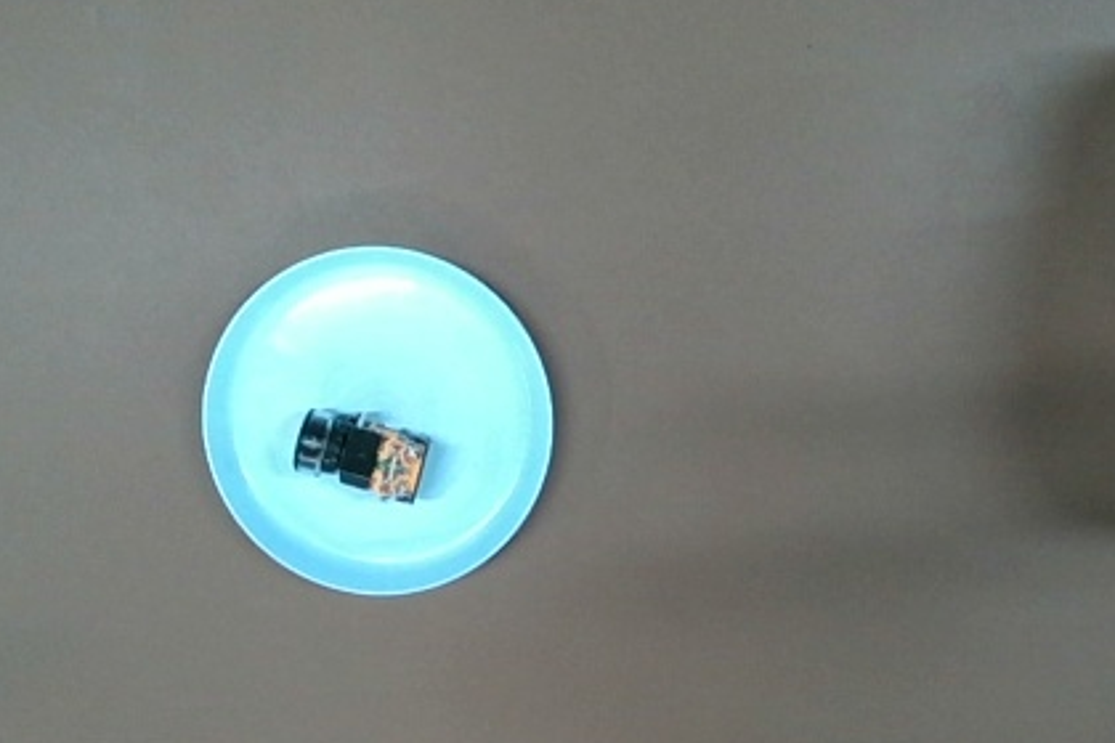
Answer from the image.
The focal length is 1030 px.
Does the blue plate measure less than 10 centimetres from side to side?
Nope.
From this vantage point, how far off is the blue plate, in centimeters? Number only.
55.2
